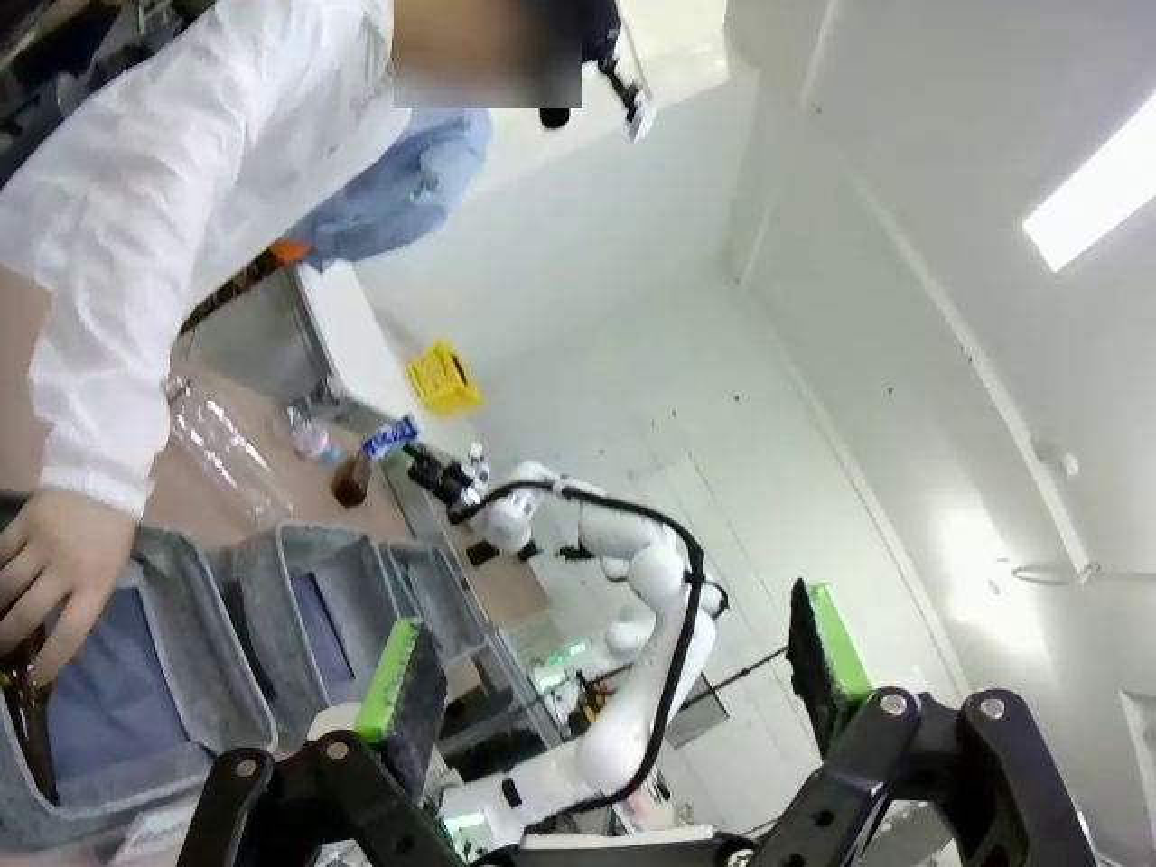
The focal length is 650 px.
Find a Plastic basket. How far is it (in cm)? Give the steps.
Location: (447, 389)
Edges: (423, 352), (460, 410)
Apparent size = sqrt((460 - 423)^2 + (410 - 352)^2) = 69 px
Actual size: about 27.3 cm
Depth = focal length * actual size / apparent size = 650 * 27.3 / 69 = 257.2 cm
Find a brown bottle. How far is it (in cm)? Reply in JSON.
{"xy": [351, 479], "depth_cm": 111.7}
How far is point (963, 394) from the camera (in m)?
2.182
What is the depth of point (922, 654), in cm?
348.1
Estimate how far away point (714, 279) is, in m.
3.837
